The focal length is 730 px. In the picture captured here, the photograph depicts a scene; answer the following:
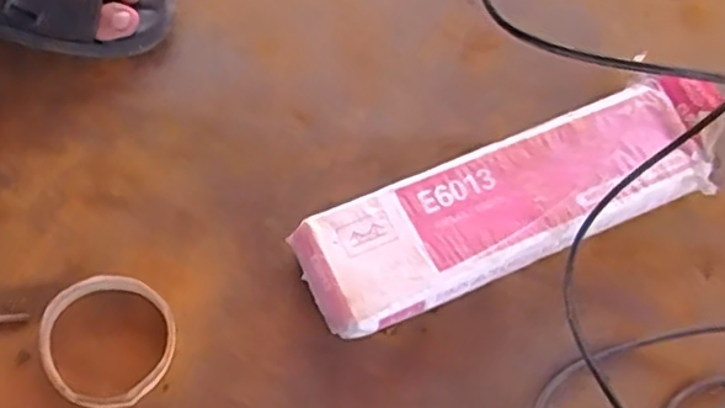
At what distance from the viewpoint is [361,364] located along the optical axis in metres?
0.51

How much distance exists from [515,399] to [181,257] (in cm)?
24.9

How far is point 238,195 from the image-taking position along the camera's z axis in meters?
0.54

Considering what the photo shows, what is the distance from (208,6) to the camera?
594 mm

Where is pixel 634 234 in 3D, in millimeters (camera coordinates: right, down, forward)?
(200, 22, 600)

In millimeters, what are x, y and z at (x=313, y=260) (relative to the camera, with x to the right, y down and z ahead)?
(-35, 39, 504)

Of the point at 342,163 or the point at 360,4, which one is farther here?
the point at 360,4

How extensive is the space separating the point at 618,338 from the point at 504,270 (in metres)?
0.10

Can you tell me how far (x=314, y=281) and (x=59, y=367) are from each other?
0.598ft

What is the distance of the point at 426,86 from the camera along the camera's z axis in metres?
0.61

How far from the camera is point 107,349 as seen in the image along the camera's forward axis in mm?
488

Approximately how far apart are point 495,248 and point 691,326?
153 mm

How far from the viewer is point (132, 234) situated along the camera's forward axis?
1.698 ft

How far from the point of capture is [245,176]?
21.63 inches

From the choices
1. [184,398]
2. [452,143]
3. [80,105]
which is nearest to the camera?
[184,398]

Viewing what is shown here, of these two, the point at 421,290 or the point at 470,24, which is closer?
the point at 421,290

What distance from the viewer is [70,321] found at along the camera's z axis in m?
0.49

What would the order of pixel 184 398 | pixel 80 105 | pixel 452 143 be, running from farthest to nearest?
pixel 452 143, pixel 80 105, pixel 184 398

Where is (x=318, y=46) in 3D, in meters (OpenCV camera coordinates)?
(-0.038, -0.132, 0.603)

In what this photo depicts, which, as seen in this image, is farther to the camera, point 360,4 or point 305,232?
point 360,4

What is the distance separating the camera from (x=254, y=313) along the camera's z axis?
1.696 feet

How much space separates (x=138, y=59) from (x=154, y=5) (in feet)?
0.15

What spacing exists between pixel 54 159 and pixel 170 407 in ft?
0.66
